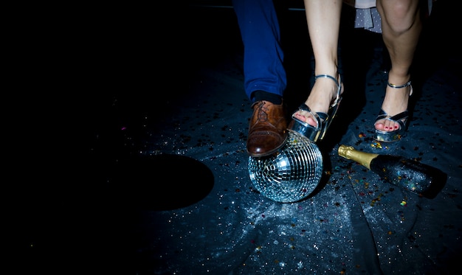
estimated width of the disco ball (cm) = 18.6
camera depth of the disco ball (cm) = 81.9
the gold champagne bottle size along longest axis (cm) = 30.4
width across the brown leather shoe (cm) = 10.6
